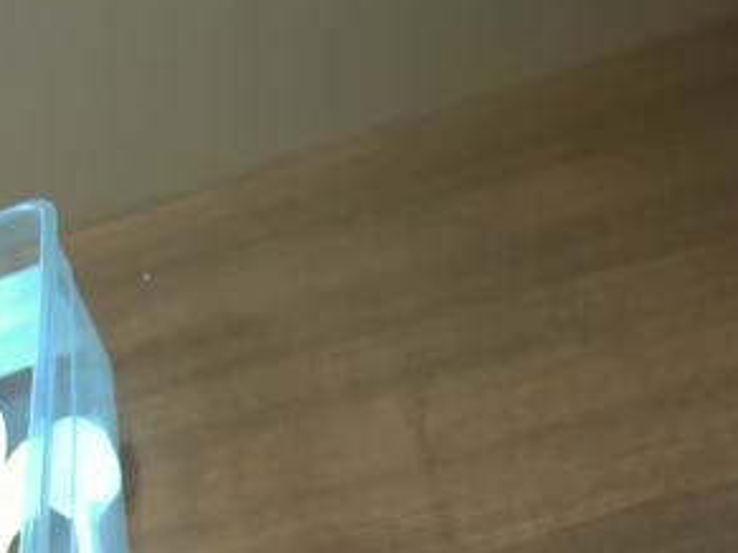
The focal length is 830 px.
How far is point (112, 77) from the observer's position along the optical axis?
567 millimetres

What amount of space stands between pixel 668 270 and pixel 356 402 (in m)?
0.161

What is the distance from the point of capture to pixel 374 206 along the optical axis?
1.735ft

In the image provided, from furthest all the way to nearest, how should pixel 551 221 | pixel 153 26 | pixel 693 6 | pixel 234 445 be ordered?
pixel 693 6 → pixel 153 26 → pixel 551 221 → pixel 234 445

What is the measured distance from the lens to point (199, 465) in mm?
361

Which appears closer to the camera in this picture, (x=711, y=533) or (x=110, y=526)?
(x=711, y=533)

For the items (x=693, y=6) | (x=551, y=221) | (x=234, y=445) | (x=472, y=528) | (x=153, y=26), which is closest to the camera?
(x=472, y=528)

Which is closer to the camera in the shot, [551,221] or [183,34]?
[551,221]

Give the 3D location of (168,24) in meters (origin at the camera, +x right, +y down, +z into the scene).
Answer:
(-0.138, -0.172, 0.559)

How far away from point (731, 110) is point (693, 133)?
33mm

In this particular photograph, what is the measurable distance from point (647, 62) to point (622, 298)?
27.9cm

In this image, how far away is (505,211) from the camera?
1.595 ft

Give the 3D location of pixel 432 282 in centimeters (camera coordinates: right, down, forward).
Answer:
(3.2, 0.4, 44.2)

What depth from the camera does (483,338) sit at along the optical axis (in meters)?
0.394

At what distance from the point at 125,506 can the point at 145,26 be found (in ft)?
1.132

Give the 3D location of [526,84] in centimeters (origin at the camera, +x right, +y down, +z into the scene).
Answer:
(11.3, -14.0, 63.0)

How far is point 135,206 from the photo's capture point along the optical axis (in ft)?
2.024

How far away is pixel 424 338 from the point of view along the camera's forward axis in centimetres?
40.4

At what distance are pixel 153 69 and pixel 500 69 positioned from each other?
0.254 m

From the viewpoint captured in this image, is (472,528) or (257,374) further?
(257,374)

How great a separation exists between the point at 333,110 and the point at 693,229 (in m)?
0.283

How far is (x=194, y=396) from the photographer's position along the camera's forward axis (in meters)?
0.403

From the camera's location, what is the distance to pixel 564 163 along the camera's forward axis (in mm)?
517
